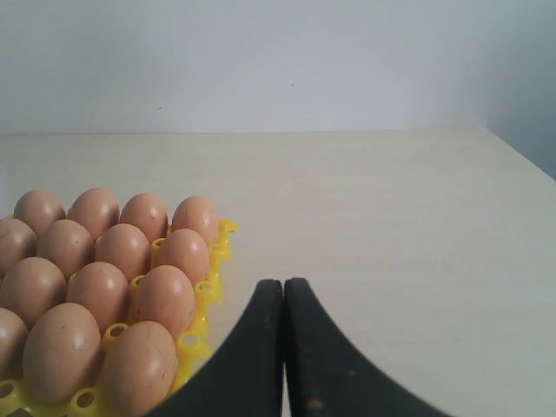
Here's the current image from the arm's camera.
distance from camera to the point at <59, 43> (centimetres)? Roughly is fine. 60 centimeters
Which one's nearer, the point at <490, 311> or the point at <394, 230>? the point at <490, 311>
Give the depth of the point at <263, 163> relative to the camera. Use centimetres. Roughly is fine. 61 centimeters
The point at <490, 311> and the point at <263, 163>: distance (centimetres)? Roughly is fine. 34 centimeters
